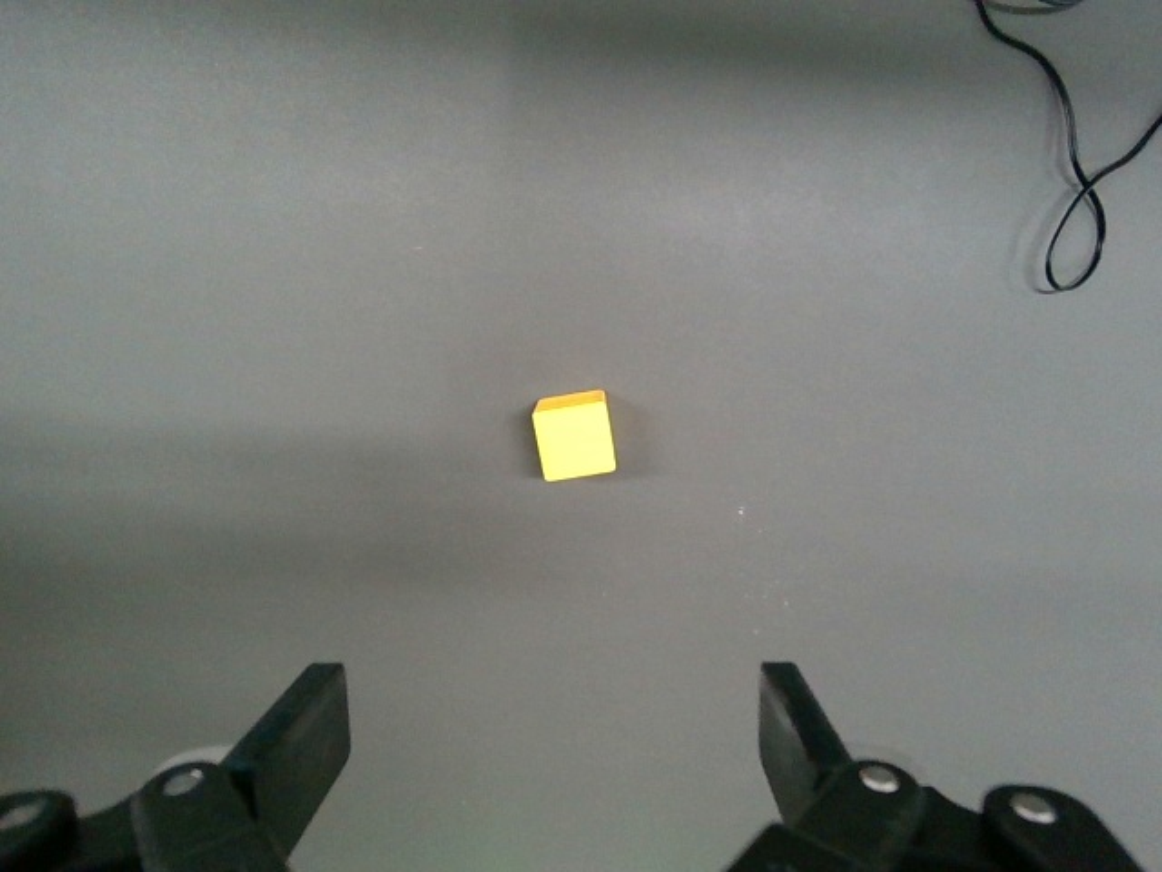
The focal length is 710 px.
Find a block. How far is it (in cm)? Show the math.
Position in the image: (572, 436)
Opposite edges: (567, 395), (581, 478)
Span in the image = √((581 - 567)² + (478 - 395)²) = 84 px
Physical span ≈ 5.8 cm
Depth = focal length · physical span / span in the image = 710 · 5.8 / 84 = 49.0 cm
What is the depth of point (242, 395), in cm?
52.5
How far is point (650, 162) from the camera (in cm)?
48.6
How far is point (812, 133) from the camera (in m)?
0.481
